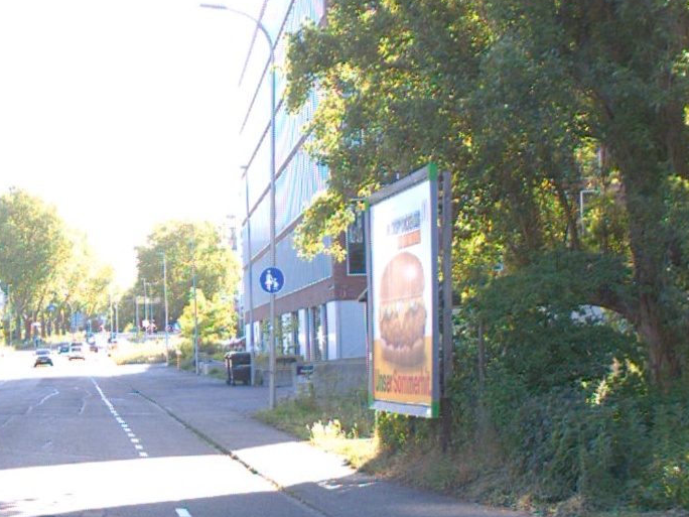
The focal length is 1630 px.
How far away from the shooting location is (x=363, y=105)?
2304cm

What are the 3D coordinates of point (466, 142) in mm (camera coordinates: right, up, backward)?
(1572, 1446, -21910)

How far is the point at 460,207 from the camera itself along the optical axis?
2349 cm

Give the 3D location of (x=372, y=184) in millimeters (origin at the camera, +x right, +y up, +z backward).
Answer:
(369, 993, -23576)

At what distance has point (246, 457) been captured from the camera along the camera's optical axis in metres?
27.4

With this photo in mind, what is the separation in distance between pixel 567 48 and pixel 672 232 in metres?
2.48

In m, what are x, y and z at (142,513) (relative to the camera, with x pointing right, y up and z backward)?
(-2.06, -2.48, -16.45)

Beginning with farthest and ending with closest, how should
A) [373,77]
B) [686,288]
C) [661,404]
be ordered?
[373,77] > [686,288] > [661,404]

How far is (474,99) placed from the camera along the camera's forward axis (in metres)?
20.7

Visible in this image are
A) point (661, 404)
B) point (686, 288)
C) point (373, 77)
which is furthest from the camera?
point (373, 77)

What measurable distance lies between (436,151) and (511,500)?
224 inches

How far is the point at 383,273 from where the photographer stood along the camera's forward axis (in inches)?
882

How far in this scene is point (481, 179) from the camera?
66.9 ft

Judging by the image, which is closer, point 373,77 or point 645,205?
point 645,205

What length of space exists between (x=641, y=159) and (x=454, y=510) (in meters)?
6.06

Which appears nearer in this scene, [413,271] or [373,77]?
[413,271]

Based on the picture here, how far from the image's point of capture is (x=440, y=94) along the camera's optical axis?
20824mm

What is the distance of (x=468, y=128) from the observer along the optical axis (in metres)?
20.8

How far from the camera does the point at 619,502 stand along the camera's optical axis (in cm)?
1497

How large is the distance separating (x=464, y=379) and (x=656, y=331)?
3.99 meters

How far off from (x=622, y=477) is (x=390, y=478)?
585cm

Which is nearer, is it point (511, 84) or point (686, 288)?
point (511, 84)

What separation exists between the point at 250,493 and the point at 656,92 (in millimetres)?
6595
